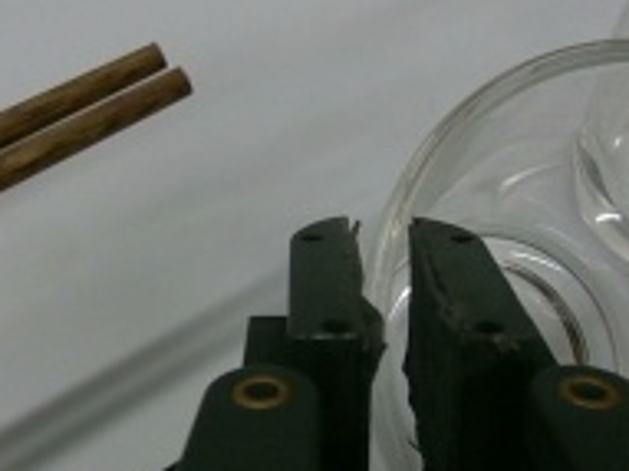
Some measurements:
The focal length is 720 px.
Prompt: Taking point (495, 419) as the reference, how far behind it is point (610, 294) in depth in m?
Response: ~0.099 meters

Prompt: Range to point (620, 327) in m?
Response: ~0.174 meters

Prompt: depth of point (482, 24)
Give it in m.
Response: ~0.213 meters

